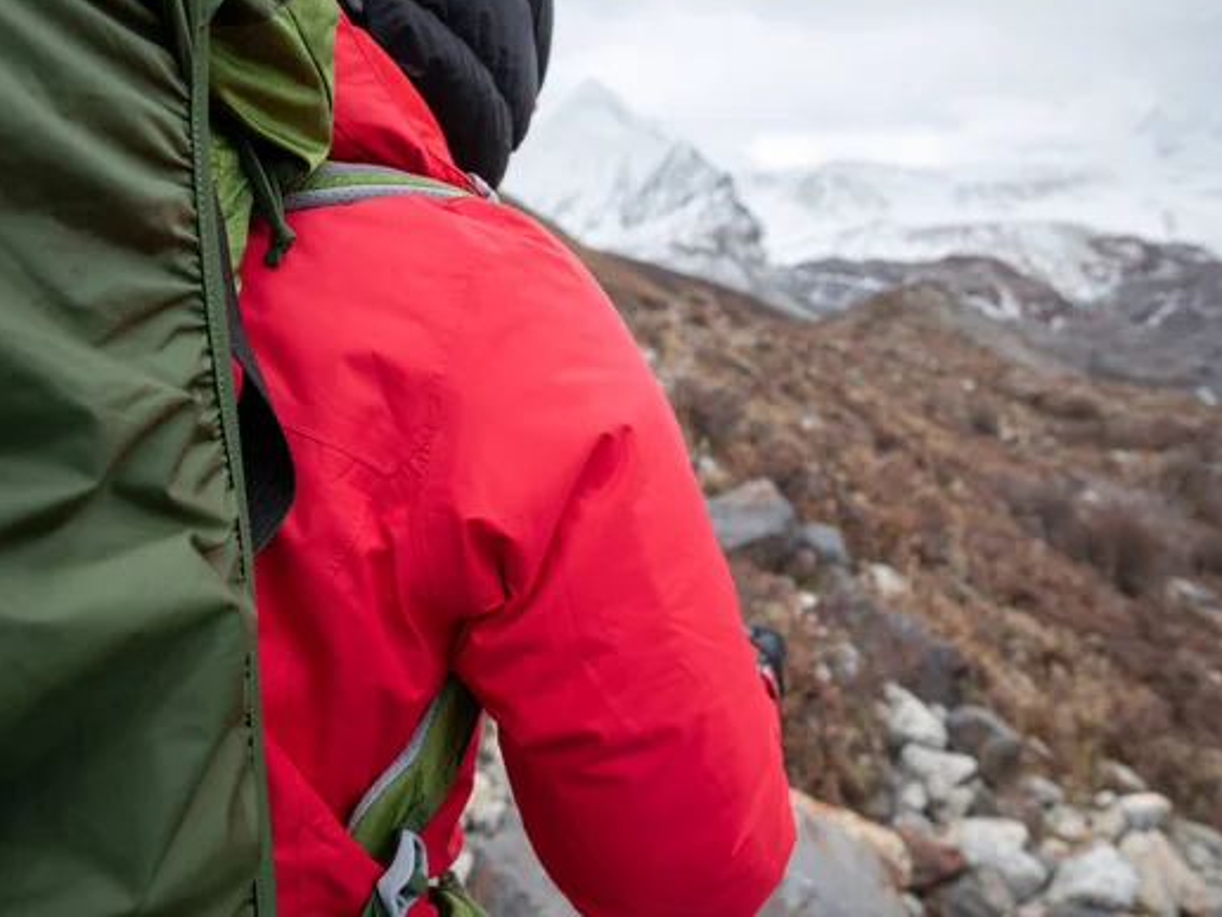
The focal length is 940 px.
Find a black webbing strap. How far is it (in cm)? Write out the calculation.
Pixel: (256, 422)
Endpoints: (219, 209), (273, 536)
Span in pixels = sqrt((273 - 219)**2 + (536 - 209)**2) = 331 px
Physical span ~ 24.5 cm
Distance = focal length * physical span / span in pixels = 940 * 24.5 / 331 = 69.6 cm
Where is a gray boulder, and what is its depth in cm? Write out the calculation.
Pixel: (1097, 880)
Endpoints: (1050, 887), (1140, 880)
Span in pixels = sqrt((1140 - 1050)**2 + (887 - 880)**2) = 90 px
Physical span ~ 22.7 cm
Distance = focal length * physical span / span in pixels = 940 * 22.7 / 90 = 237.1 cm
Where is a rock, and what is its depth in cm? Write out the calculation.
Pixel: (1000, 851)
Endpoints: (957, 823), (1043, 885)
Span in pixels = sqrt((1043 - 957)**2 + (885 - 823)**2) = 106 px
Physical span ~ 26.8 cm
Distance = focal length * physical span / span in pixels = 940 * 26.8 / 106 = 237.7 cm
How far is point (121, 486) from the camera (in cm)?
57.1
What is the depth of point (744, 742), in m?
0.836
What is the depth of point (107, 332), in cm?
58.1
